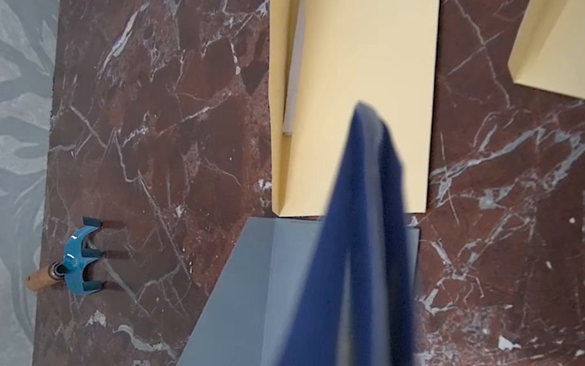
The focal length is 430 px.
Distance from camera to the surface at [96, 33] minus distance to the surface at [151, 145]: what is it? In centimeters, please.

14.1cm

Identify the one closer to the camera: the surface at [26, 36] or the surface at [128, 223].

the surface at [128, 223]

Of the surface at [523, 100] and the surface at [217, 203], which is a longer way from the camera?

the surface at [217, 203]

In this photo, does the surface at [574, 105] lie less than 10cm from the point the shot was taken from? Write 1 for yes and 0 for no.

0

